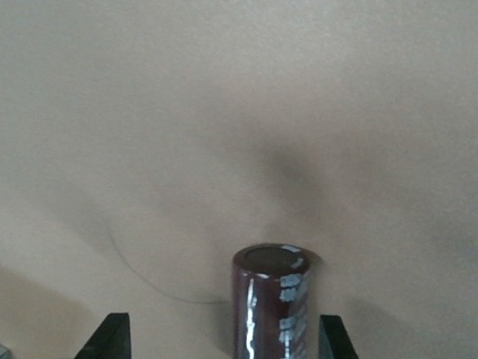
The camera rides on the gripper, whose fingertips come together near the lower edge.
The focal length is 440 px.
What direction, left or right, puts the gripper in line with the electrolytic capacitor at pixel [271, 273]?
right

For the gripper to line up with the electrolytic capacitor at pixel [271, 273], what vertical move in the tool frame is needed?
1.2 in up

Guess how far the electrolytic capacitor at pixel [271, 273] is from the lens.
roughly 6.2 in

